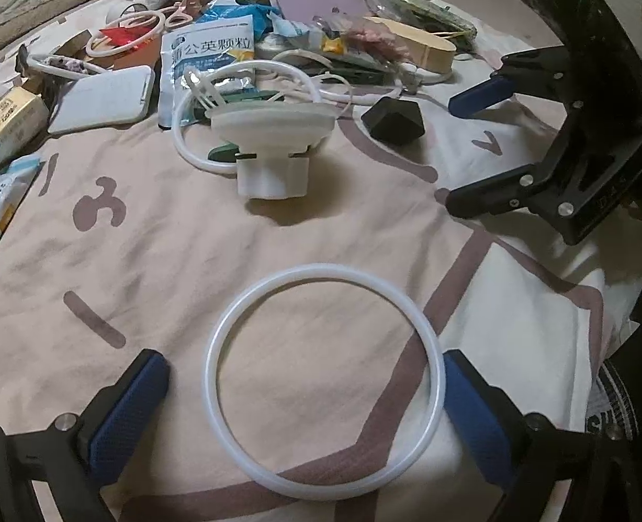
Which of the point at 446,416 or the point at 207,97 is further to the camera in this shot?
the point at 207,97

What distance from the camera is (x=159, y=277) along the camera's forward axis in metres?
0.118

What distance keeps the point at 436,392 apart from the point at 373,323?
0.036 m

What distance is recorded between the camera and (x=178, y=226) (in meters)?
0.129

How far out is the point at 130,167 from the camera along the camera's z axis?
0.139 meters

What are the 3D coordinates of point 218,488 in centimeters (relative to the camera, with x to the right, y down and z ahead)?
(-3.3, 7.7, 8.5)

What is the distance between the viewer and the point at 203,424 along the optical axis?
9.6cm

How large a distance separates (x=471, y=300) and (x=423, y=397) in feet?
0.161

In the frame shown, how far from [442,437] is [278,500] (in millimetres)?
63

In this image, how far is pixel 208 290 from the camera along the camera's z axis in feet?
0.391

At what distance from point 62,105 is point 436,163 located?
240mm

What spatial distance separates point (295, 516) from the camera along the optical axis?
8.3 cm

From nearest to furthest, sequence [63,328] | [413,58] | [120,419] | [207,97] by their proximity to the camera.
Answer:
1. [120,419]
2. [63,328]
3. [207,97]
4. [413,58]

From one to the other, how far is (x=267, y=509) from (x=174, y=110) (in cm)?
18.7

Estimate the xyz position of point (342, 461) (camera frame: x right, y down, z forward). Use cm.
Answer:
(0.8, 6.9, 9.5)

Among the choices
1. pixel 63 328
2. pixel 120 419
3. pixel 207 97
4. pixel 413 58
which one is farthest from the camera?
pixel 413 58

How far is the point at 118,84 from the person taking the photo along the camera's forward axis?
5.67 inches

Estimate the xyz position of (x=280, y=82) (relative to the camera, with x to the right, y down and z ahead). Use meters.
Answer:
(-0.023, -0.105, 0.168)

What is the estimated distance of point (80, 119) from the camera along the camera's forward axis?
14.3 cm

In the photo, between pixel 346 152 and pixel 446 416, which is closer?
pixel 446 416

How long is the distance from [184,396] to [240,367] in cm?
2.4

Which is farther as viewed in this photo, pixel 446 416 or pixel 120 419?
pixel 446 416

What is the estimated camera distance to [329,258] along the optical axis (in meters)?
0.131
